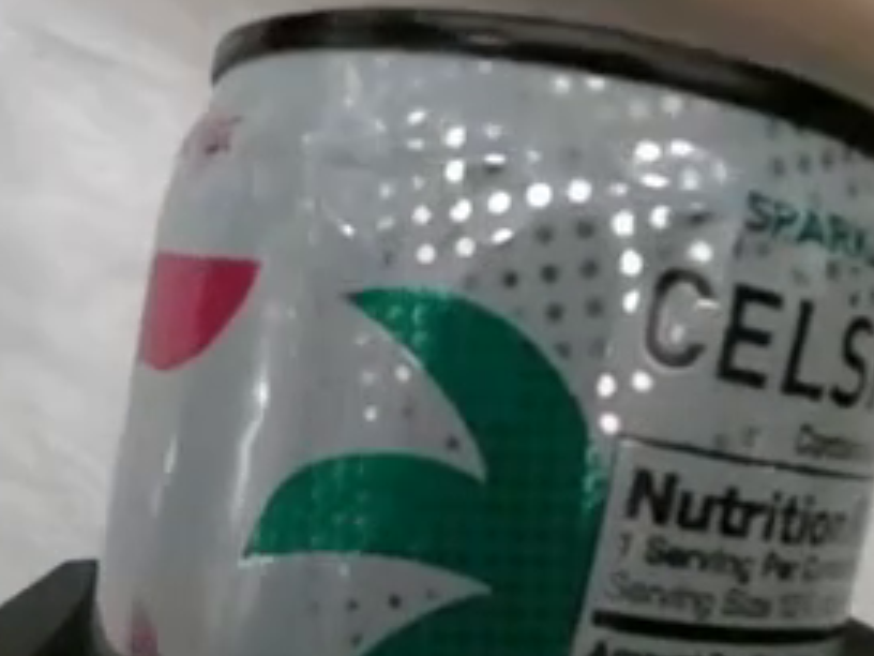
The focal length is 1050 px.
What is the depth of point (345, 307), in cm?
6.3
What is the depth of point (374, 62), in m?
0.064
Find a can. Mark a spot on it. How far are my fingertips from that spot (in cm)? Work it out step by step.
Where the fingertips would meet: at (402, 609), depth ~ 10.9 cm
Can: at (528, 307), depth ~ 6.1 cm
Ahead = object depth - fingertip depth = 6.1 - 10.9 = -4.8 cm
Right of the fingertips ~ 0.3 cm
Down from the fingertips ~ -2.6 cm
Total distance = sqrt(ahead**2 + right**2 + down**2) = sqrt((-4.8)**2 + 0.3**2 + (-2.6)**2) = 5.5 cm
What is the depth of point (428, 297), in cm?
6.2
